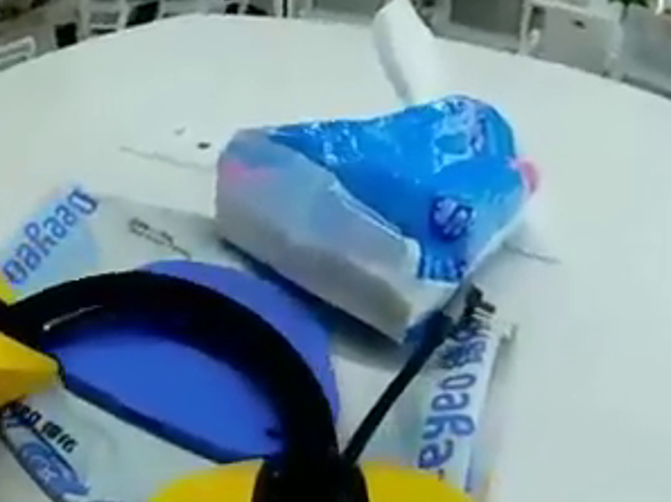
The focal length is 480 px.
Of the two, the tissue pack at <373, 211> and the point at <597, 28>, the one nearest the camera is the tissue pack at <373, 211>.
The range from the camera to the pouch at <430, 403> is 0.148 m.
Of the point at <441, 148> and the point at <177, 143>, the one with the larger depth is the point at <177, 143>.
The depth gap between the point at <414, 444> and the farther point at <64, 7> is 3.513 m.
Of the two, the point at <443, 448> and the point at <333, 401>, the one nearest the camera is the point at <443, 448>.
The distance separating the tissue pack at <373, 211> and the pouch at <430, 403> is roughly 0.068 m.
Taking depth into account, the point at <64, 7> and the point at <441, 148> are 4.920 m apart.
